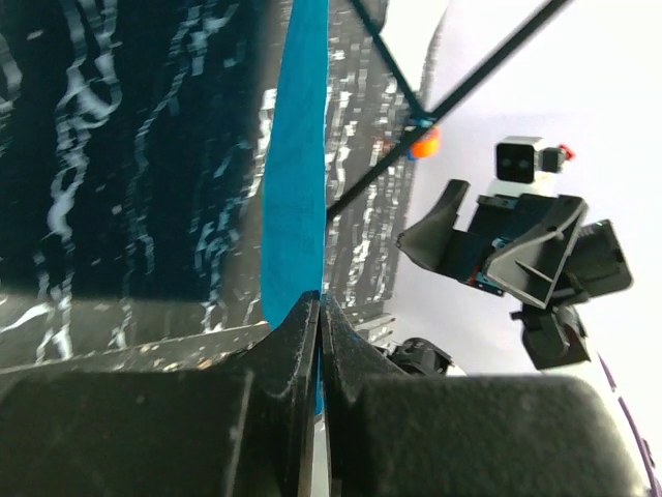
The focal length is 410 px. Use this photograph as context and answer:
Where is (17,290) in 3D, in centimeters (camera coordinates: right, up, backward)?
(-13.8, -1.7, -18.1)

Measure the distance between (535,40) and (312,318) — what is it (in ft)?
3.075

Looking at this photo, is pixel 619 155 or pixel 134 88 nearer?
pixel 134 88

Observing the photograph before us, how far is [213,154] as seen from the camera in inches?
11.15

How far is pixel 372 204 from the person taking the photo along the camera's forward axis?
634 mm

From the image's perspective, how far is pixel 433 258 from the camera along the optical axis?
16.08 inches

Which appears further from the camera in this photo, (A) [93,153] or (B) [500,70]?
(B) [500,70]

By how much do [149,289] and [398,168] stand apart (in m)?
0.566

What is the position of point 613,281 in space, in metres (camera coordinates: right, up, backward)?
(0.292, -0.029, -0.403)

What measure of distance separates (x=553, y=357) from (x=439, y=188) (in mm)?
476

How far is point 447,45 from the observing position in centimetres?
87.8

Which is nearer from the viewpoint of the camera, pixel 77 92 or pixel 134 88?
pixel 77 92

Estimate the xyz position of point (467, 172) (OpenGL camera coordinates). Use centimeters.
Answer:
(29.8, 16.4, -83.8)

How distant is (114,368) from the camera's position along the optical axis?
0.794 ft

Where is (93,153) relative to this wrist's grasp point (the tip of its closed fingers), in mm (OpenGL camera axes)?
(-114, 67, -53)

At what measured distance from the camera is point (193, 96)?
256mm

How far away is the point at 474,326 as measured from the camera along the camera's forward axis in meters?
0.821

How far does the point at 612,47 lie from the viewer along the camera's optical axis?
0.760m

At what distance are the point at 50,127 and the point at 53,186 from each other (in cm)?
2.6

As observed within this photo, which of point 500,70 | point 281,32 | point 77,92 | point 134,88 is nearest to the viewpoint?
point 77,92

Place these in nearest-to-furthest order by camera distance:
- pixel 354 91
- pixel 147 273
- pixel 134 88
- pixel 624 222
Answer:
pixel 134 88 < pixel 147 273 < pixel 354 91 < pixel 624 222

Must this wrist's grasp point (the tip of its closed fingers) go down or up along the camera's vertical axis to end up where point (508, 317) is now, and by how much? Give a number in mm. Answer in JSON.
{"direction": "down", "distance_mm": 110}

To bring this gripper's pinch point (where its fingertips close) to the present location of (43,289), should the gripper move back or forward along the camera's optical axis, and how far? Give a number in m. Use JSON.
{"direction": "forward", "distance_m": 0.042}

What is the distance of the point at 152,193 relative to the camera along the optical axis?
240 millimetres

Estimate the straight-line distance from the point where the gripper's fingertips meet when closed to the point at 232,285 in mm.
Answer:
196

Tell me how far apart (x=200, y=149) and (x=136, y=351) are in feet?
0.449

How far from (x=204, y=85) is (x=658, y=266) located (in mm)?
798
